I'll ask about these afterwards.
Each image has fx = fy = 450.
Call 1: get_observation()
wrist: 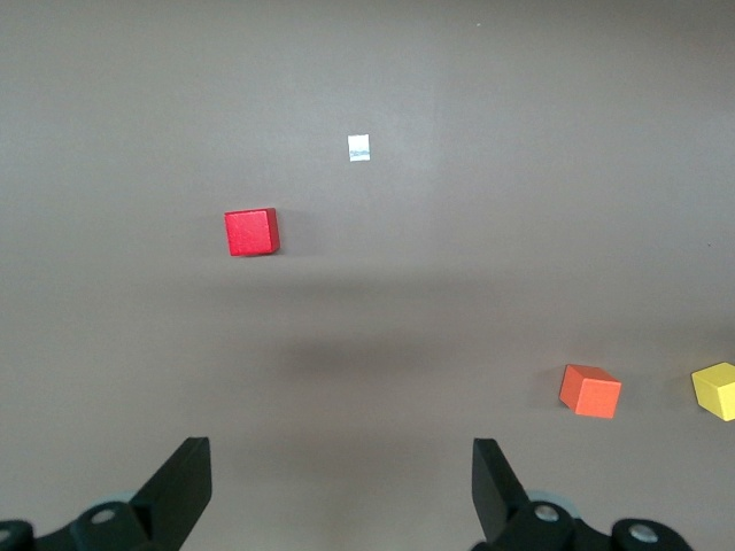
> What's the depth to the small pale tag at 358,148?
about 53.4 centimeters
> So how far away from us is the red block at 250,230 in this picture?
about 49.4 centimeters
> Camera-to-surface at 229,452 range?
about 59.4 centimeters
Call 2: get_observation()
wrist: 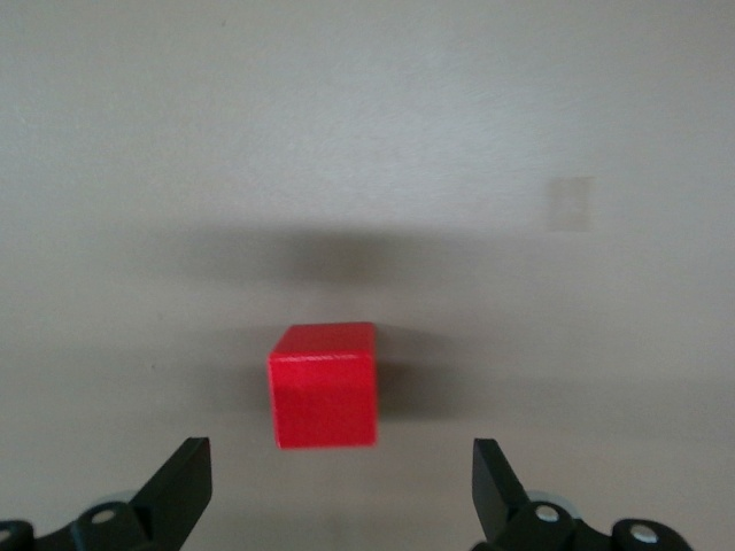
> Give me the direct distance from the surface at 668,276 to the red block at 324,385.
about 19.8 centimeters
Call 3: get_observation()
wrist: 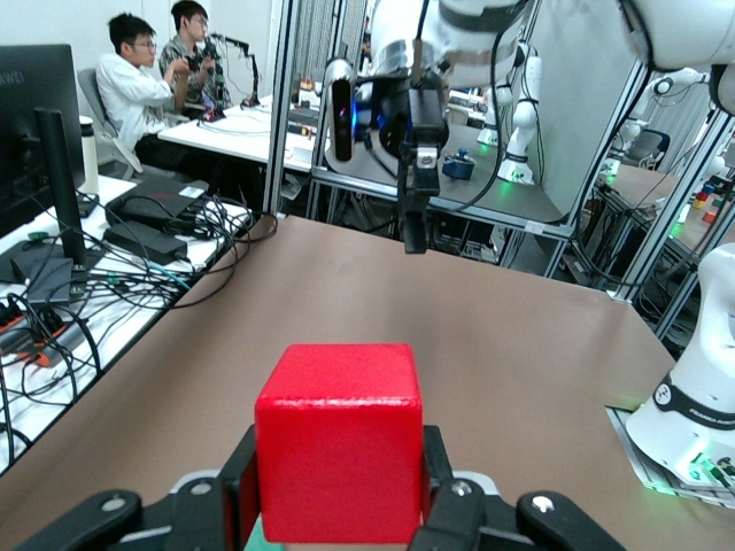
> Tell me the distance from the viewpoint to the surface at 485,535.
about 10.0 centimeters
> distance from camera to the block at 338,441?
about 12.1 centimeters
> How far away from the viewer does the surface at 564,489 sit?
about 73.0 centimeters
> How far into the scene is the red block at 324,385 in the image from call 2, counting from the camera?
about 20.0 centimeters
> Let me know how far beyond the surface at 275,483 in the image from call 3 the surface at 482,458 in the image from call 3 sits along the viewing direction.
about 63.1 centimeters
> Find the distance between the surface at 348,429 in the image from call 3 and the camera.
about 12.1 centimeters
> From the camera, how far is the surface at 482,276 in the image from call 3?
about 143.1 centimeters
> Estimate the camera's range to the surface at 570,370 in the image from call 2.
about 25.5 centimeters
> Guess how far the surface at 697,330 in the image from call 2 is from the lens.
about 25.0 centimeters
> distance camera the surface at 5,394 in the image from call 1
about 57.1 centimeters
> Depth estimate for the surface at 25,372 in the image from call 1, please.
about 56.7 centimeters
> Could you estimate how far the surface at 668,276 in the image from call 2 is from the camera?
about 24.5 centimeters
